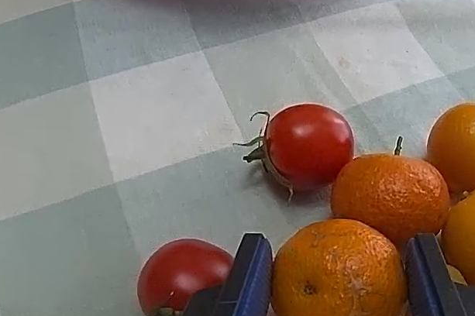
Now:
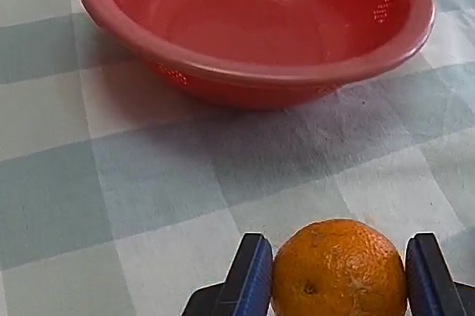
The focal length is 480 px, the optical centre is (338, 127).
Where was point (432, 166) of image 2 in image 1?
[408, 20]
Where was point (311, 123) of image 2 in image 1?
out of view
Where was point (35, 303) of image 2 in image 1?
[6, 141]
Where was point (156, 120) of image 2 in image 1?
out of view
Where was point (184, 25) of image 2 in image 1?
out of view
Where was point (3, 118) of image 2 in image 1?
out of view
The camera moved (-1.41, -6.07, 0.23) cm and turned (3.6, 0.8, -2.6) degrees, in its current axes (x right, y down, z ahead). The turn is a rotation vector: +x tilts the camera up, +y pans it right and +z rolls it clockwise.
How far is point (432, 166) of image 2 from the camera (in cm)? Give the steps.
Same point in image 1: (408, 20)
Lens distortion: small
With the camera's turn undone = (408, 20) rotated by (-3.6, -0.8, 2.6) degrees = (404, 55)
Parallax in y = 55 − 166 = -111 px
Pixels from centre = 55 − 127 = -72 px
Depth = (focal length × move down − pixels from centre × move ahead) / parallax = (480 × (-6.07) − (-72) × 0.23) / (-111) = (-2913.6 − (-16.56)) / (-111) = -2897.04 / (-111) = 26.1 cm
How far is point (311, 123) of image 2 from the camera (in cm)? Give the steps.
Same point in image 1: out of view, so can't triangulate
Depth ≈ 24.9 cm
